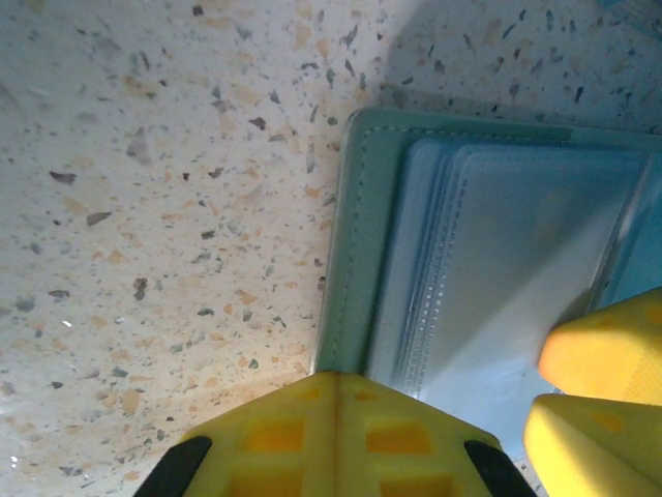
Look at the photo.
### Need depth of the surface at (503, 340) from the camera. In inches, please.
Estimated at 4.0 inches.

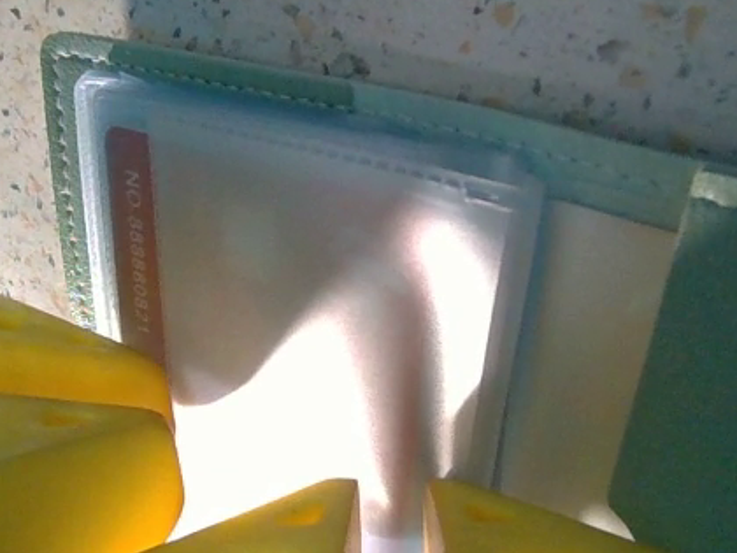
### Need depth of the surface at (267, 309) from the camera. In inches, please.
Estimated at 3.7 inches.

